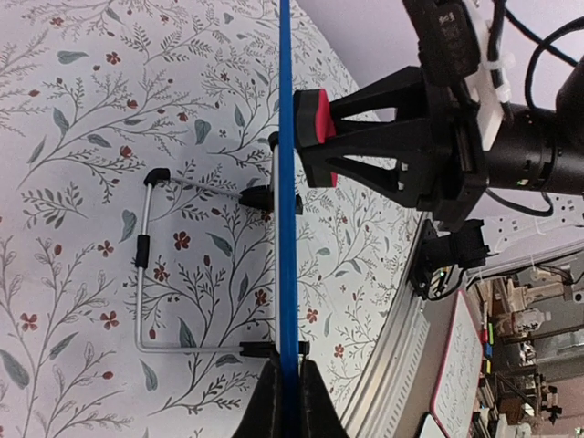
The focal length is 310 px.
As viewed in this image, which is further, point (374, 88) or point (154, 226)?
point (154, 226)

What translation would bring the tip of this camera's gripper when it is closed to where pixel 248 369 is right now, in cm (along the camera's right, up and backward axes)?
(-3.8, -9.0, -16.8)

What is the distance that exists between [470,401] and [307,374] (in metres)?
0.81

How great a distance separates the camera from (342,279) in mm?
391

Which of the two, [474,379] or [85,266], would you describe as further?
[474,379]

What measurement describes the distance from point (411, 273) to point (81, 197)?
20.05 inches

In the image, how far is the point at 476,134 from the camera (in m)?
0.14

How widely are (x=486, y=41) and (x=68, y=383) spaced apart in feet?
1.00

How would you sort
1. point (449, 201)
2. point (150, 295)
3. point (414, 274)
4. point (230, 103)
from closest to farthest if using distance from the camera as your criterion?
1. point (449, 201)
2. point (150, 295)
3. point (230, 103)
4. point (414, 274)

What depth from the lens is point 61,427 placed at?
0.14m

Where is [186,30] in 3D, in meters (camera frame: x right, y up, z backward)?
(-0.131, 0.235, -0.334)

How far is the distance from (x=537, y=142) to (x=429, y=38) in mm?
103

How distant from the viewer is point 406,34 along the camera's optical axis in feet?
1.80

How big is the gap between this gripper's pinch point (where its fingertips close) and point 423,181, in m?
0.12

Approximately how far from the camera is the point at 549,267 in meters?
0.62

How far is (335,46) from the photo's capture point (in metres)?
0.64

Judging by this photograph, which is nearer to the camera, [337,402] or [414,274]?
[337,402]

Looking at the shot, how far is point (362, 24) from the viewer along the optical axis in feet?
1.90

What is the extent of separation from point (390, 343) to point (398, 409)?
0.359 ft

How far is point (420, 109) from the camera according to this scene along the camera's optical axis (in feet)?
0.58

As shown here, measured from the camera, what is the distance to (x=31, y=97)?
0.19 meters

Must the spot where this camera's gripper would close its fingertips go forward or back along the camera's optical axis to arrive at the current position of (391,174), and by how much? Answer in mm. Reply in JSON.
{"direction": "forward", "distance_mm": 96}

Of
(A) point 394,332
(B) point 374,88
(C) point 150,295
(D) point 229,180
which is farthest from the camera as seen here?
(A) point 394,332

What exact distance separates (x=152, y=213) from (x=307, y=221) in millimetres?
190

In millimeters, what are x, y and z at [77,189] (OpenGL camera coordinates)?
(-167, 20, -205)

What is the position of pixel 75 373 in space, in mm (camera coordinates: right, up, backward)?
(-151, -112, -164)

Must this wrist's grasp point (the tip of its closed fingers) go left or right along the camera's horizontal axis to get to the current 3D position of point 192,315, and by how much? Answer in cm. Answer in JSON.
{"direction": "left", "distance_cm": 8.1}
